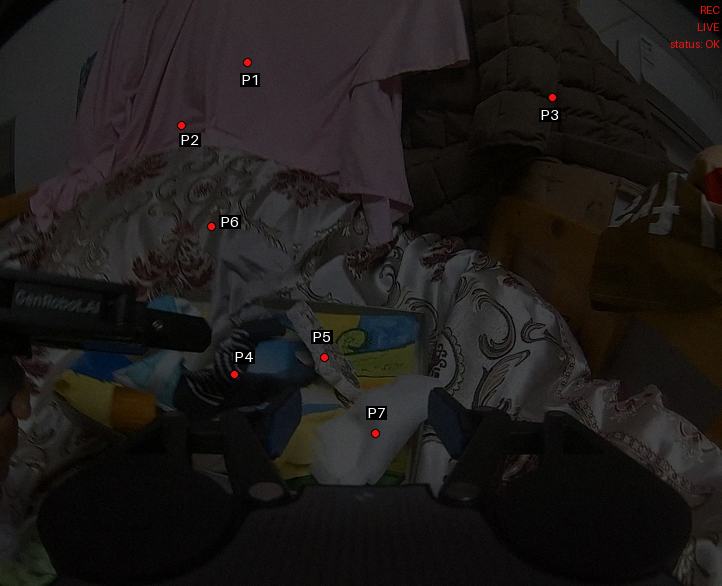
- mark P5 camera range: 25.9 cm
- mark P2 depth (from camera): 77.5 cm
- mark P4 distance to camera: 20.9 cm
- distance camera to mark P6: 46.9 cm
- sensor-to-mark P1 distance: 70.6 cm
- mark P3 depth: 35.2 cm
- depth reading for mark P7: 21.2 cm
